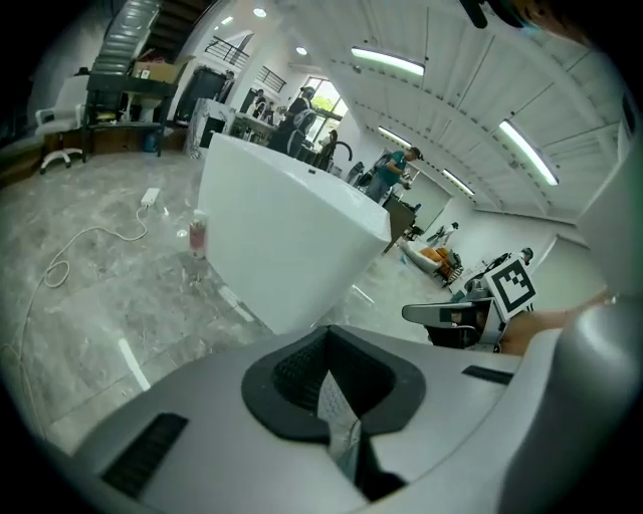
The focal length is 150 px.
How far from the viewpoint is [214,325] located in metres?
0.506

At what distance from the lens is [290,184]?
1.226ft

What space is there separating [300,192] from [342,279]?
0.860 feet

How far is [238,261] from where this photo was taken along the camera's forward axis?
56.8 cm

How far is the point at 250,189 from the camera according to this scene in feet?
1.456

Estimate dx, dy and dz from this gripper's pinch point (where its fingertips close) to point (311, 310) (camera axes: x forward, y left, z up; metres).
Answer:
(0.404, 0.046, -0.141)

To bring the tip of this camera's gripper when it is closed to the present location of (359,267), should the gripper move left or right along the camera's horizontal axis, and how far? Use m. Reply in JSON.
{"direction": "right", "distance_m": 0.089}

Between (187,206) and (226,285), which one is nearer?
(226,285)

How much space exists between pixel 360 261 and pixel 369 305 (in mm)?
866

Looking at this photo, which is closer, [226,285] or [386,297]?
[226,285]

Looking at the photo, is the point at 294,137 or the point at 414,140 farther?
the point at 414,140

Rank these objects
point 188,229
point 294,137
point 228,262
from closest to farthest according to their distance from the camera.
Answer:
point 228,262 → point 188,229 → point 294,137

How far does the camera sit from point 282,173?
37.4 centimetres

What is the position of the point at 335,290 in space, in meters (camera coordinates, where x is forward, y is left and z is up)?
(0.463, -0.038, -0.109)

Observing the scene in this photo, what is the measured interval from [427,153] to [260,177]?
196.10 inches

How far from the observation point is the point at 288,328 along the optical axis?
0.572m

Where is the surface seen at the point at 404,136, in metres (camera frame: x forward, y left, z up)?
(3.341, -2.329, 3.425)

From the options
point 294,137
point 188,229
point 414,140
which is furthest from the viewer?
point 414,140

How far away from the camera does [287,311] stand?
1.762 ft

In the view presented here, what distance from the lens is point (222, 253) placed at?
1.988ft

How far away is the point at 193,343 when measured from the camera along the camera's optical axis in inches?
16.11

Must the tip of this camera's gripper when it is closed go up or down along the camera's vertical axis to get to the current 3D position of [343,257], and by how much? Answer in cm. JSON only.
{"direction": "up", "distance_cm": 4.9}

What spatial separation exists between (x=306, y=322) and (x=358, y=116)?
18.977ft

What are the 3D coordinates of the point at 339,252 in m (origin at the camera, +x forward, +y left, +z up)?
(0.380, -0.041, 0.008)

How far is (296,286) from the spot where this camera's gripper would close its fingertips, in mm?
384

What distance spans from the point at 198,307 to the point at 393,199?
7.772ft

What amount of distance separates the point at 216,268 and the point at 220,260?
0.268 ft
